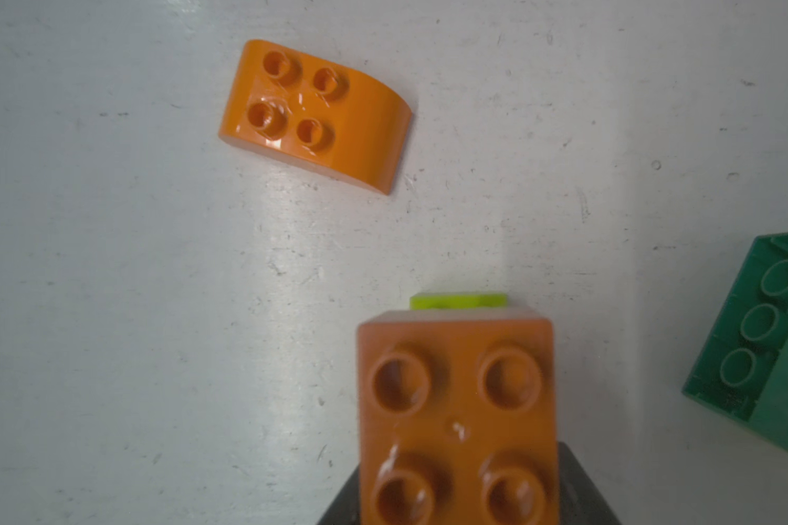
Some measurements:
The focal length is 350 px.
Prompt: Taking x as the pixel column, increasing rightward, which object would argmax over x return: the curved orange brick at 315,114 or the square orange brick at 454,410?
Response: the square orange brick

Prompt: If a strip of tape covers one side edge of the picture far enough to hide the curved orange brick at 315,114 but not the square orange brick at 454,410, which edge is it on: right or left?
Response: left

Prompt: If a sensor reports each object's distance from the lens in meters, which reading would be higher, the square orange brick at 454,410 or the curved orange brick at 315,114?
Response: the curved orange brick

